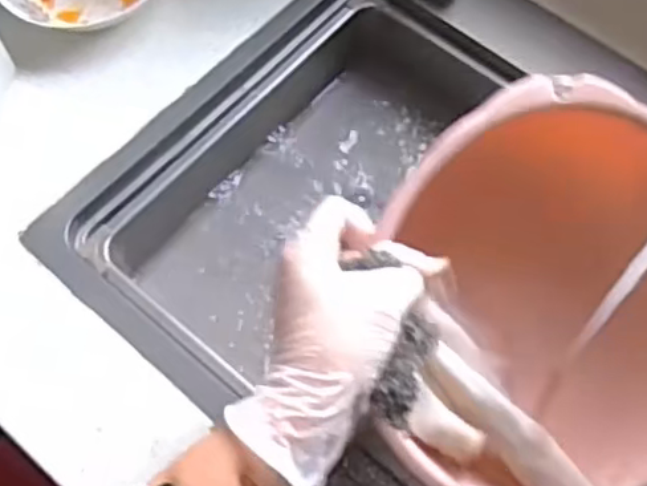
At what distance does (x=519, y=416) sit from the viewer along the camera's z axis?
1.582 feet

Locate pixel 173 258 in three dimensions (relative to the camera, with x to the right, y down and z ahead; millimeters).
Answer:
(-123, 11, 692)

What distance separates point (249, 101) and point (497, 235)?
0.793 ft

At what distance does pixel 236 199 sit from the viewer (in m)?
0.721

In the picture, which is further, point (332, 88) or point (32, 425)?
point (332, 88)

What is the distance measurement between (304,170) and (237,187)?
60 millimetres

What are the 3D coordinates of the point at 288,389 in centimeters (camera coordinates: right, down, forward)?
(-1.5, 6.6, 38.4)

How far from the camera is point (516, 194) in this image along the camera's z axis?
652mm

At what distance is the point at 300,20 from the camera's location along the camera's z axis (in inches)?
28.02

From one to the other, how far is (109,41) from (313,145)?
19.5 cm

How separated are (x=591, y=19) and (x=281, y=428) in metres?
0.472

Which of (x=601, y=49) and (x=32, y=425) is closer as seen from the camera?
(x=32, y=425)

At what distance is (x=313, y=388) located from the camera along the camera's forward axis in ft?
1.250

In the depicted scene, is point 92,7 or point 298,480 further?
point 92,7

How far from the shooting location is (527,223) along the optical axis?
65.2 cm

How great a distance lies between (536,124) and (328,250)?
0.908ft

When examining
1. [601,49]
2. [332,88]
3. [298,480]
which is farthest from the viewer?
[332,88]

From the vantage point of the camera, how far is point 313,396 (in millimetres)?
379

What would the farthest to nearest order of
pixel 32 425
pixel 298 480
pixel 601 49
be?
pixel 601 49 > pixel 32 425 > pixel 298 480

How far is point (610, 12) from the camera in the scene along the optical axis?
25.92 inches

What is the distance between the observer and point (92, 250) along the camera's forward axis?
0.632 m

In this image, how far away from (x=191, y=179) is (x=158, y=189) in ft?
0.111

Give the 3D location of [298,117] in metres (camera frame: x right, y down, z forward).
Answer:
(-0.022, -0.116, 0.752)
